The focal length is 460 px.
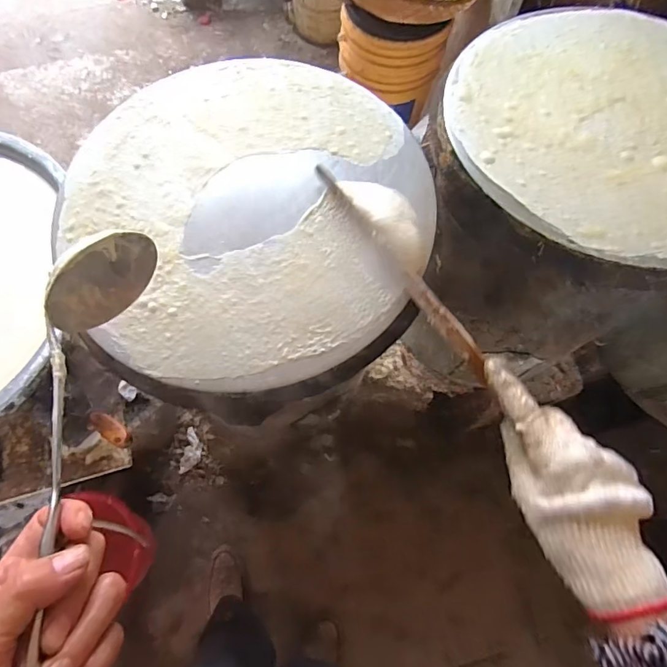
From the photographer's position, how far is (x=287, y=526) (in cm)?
117.7

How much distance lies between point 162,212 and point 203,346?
150 mm

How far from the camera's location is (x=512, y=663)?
1.094 m

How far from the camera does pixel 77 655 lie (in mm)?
215

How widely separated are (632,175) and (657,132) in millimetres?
70

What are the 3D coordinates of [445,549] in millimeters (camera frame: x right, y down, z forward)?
(241, 472, 1058)

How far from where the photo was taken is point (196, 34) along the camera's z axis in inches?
66.60

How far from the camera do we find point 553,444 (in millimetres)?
350

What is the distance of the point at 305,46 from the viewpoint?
1.684 metres

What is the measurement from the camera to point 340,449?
1227 millimetres

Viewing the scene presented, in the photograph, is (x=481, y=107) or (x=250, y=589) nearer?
(x=481, y=107)

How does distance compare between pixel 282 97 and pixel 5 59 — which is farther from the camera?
pixel 5 59

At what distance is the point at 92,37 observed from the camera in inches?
65.59

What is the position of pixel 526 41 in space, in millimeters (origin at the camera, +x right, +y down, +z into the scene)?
(235, -359, 575)

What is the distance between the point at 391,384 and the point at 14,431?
654 millimetres

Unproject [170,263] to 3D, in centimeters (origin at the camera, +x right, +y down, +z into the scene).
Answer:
(-16.2, -6.9, 44.1)

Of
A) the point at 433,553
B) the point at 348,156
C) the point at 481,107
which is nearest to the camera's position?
the point at 348,156

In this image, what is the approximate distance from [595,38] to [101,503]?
1131 millimetres

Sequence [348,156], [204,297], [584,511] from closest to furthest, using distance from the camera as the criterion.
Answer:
[584,511], [204,297], [348,156]

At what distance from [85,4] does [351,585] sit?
2245 mm

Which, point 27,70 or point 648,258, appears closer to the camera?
point 648,258

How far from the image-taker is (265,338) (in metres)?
0.427

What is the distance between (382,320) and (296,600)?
3.065 feet
